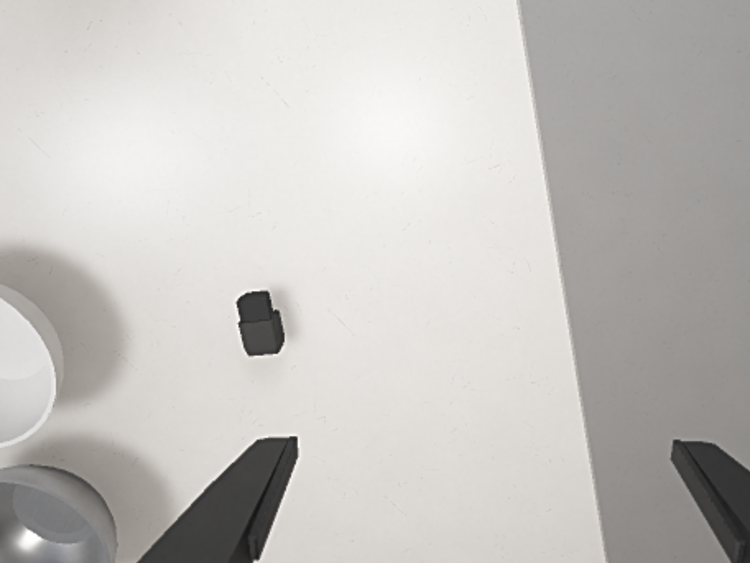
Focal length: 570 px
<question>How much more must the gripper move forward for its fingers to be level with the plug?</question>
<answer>21.9 centimetres</answer>
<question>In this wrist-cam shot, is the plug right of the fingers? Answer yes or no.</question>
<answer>no</answer>
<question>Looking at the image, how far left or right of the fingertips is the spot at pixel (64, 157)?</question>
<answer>left: 23.9 centimetres</answer>
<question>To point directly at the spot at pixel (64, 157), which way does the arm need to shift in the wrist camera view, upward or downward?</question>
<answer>up</answer>
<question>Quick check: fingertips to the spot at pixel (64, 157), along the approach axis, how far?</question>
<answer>23.2 centimetres</answer>
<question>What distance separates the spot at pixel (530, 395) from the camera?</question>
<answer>39.2 centimetres</answer>
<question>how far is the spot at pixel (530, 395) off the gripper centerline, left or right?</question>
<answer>right: 5.0 centimetres</answer>
